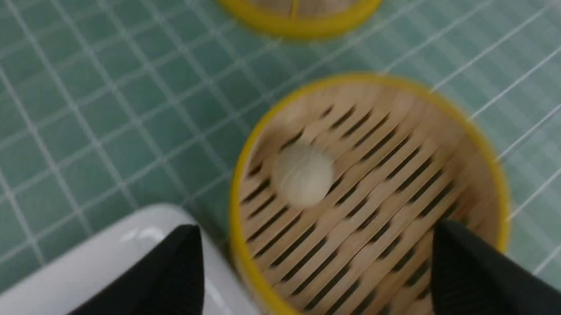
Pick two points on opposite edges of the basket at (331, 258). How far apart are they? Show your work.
Physical size ≈ 22.1 cm
Opposite edges: (231, 196), (506, 192)
Size in the image = √((506 - 231)² + (196 - 192)²) = 275 px
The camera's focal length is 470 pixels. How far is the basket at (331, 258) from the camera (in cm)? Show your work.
Distance = focal length × physical size / size in the image = 470 × 22.1 / 275 = 37.8 cm
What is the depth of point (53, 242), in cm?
40.5
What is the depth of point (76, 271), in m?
0.385
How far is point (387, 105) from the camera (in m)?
0.465
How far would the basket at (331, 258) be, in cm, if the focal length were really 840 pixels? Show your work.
Distance = focal length × physical size / size in the image = 840 × 22.1 / 275 = 67.5 cm
